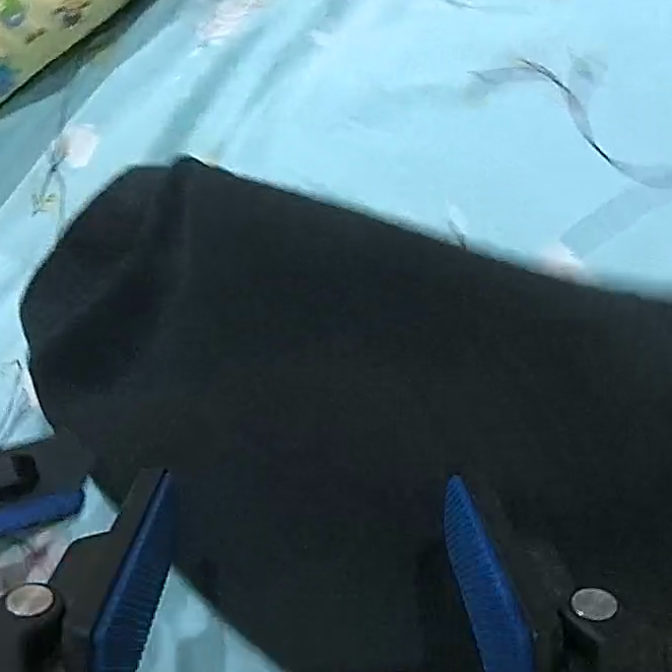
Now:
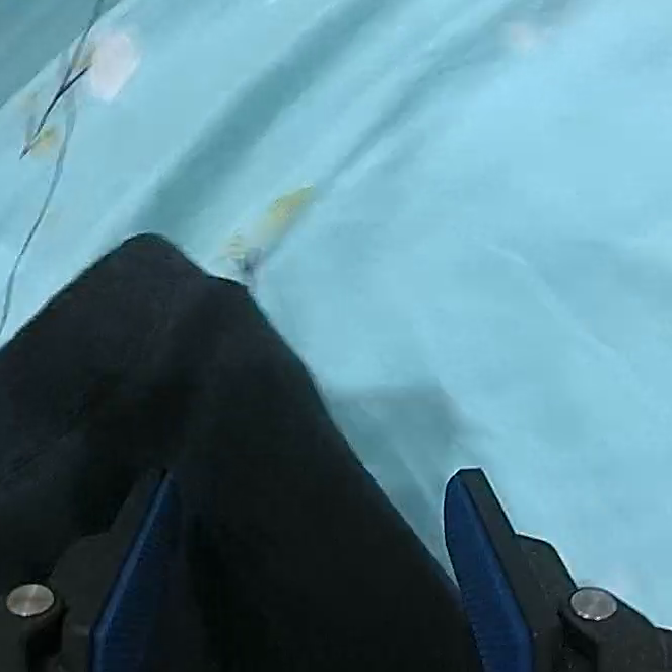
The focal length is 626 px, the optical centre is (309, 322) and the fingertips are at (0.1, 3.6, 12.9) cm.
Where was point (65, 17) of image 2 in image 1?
[39, 136]
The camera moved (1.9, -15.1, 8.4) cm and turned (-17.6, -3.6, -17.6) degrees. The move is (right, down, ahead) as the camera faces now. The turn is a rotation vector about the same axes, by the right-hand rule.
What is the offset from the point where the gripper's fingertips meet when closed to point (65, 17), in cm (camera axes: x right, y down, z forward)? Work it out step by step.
Match in image 1: (39, 136)
Lens distortion: large, but it mostly cancels out here
Without the rotation = (39, 136) rotated by (17.6, 3.6, 17.6) degrees = (152, -176)
Shift in y = -176 - 17 = -193 px
Pixels from centre = -176 - 322 = -498 px
Depth = (focal length × move down - pixels from centre × move ahead) / shift = (626 × (-15.1) - (-498) × 8.4) / (-193) = (-9452.6 - (-4183.2)) / (-193) = -5269.4 / (-193) = 27.3 cm
Right of the camera ≈ -12.4 cm
Down from the camera ≈ -15.5 cm
Offset = (right, down, depth) - fingertips = (-12.4, -15.5, 27.3) - (0.1, 3.6, 12.9) = (-12.5, -19.1, 14.4) cm
Between the fingers? no
